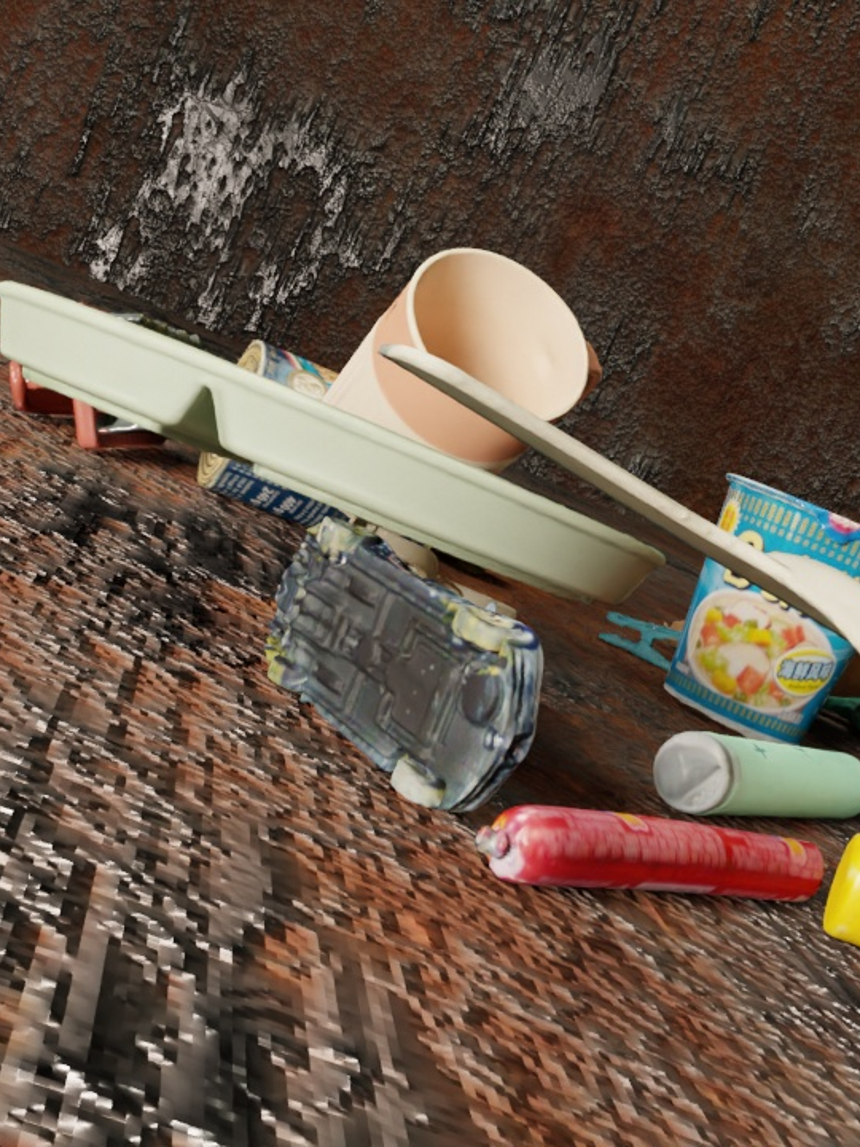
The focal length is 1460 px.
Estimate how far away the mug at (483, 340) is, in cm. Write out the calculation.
Edge pixels: (532, 271), (404, 436)
Physical size across the view ≈ 9.0 cm
Size in pixels = √((532 - 404)² + (436 - 271)²) = 209 px
Depth = focal length × physical size / size in pixels = 1460 × 9.0 / 209 = 62.9 cm
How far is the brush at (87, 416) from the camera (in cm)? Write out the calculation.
Edge pixels: (13, 405), (200, 337)
Physical size across the view ≈ 9.5 cm
Size in pixels = √((200 - 13)² + (405 - 337)²) = 199 px
Depth = focal length × physical size / size in pixels = 1460 × 9.5 / 199 = 69.7 cm
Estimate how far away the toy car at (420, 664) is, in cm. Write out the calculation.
Edge pixels: (275, 594), (528, 748)
Physical size across the view ≈ 7.6 cm
Size in pixels = √((528 - 275)² + (748 - 594)²) = 296 px
Depth = focal length × physical size / size in pixels = 1460 × 7.6 / 296 = 37.5 cm
